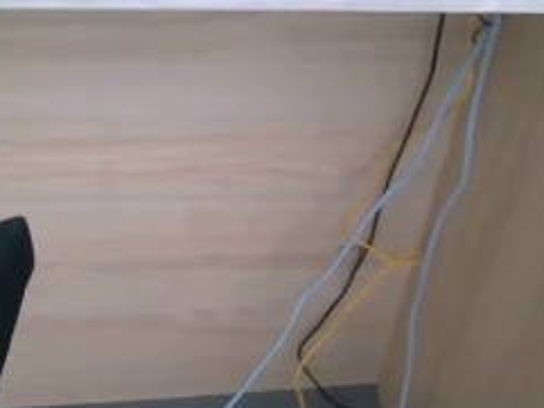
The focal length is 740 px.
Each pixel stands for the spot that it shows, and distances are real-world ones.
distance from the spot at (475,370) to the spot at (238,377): 16.9 inches
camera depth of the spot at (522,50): 28.4 inches
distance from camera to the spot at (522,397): 29.1 inches
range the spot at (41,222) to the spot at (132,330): 9.1 inches
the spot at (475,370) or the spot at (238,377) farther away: the spot at (238,377)
